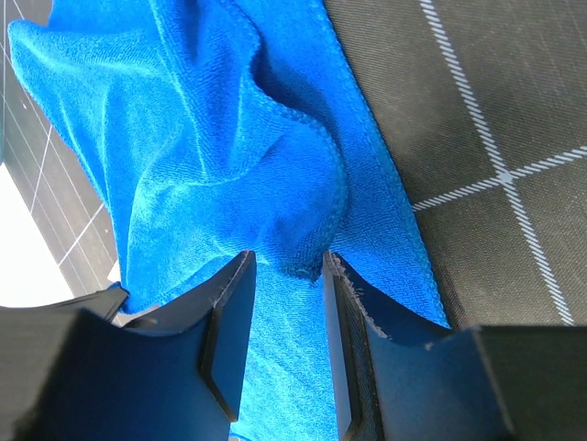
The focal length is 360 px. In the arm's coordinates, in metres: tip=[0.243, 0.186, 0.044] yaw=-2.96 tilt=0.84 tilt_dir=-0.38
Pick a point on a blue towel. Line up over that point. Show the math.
Blue towel: pixel (215, 118)
Spot straight below the gripper: (309, 251)
Gap right in the image: about -0.045 m
Gap up in the image: about 0.052 m
Image right, in the arm's axes = (cos(yaw), sin(yaw)) = (cos(-2.96), sin(-2.96)) = (-0.984, -0.181)
Image up, in the arm's axes = (-sin(yaw), cos(yaw)) = (0.181, -0.984)
Move = gap right * image right + gap up * image up = -0.045 * (-0.984, -0.181) + 0.052 * (0.181, -0.984) = (0.054, -0.043) m
Target = tip + move = (0.243, 0.186) + (0.054, -0.043) = (0.297, 0.143) m
Length of the move = sqrt(0.054^2 + (-0.043)^2) = 0.069 m
Lined up before the move (within 0.02 m)? 0.069 >= 0.02, so no
